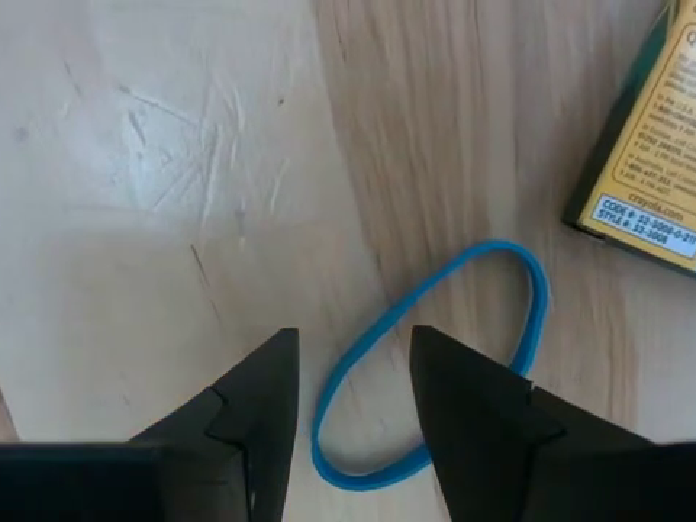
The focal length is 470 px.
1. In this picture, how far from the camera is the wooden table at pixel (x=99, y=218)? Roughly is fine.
10 cm
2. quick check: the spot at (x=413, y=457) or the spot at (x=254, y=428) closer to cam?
the spot at (x=254, y=428)
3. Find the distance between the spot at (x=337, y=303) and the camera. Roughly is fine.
11 cm
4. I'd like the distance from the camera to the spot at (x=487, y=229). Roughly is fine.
11 cm
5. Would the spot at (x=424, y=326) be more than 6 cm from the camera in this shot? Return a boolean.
true
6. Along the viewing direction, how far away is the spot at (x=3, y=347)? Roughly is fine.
10 cm
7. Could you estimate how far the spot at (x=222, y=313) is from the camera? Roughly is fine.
11 cm
